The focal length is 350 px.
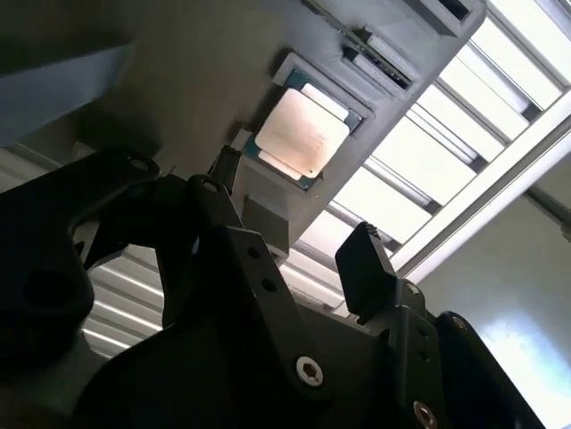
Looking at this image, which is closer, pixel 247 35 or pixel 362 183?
pixel 247 35

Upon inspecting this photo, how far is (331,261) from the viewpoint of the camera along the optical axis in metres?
0.269

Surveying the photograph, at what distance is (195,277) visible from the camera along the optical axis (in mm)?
92

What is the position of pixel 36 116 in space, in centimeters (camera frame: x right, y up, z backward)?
(-8.6, 3.4, -12.1)

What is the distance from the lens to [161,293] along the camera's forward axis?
284 mm

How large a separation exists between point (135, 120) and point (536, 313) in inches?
69.74

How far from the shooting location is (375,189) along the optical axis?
237 millimetres

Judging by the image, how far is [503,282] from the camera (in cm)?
137.6

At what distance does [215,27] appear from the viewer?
0.178 m

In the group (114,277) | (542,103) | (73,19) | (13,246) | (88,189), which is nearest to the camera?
(13,246)

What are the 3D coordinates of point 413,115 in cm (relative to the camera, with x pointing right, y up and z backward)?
(7.7, 5.9, -21.1)

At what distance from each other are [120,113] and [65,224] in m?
0.151

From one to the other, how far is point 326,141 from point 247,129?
45 millimetres

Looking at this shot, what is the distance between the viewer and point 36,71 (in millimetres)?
109

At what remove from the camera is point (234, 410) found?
6.0 cm

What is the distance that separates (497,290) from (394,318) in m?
1.558

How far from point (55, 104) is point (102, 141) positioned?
0.265ft

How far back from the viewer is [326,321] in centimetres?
8.7

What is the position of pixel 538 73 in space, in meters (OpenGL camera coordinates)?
(0.145, 0.080, -0.199)

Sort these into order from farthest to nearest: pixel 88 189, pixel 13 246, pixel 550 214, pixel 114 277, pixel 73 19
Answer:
pixel 550 214 > pixel 114 277 > pixel 73 19 > pixel 88 189 > pixel 13 246

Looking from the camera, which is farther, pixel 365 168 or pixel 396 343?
pixel 365 168

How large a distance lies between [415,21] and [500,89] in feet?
0.231

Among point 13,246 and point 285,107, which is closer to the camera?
point 13,246
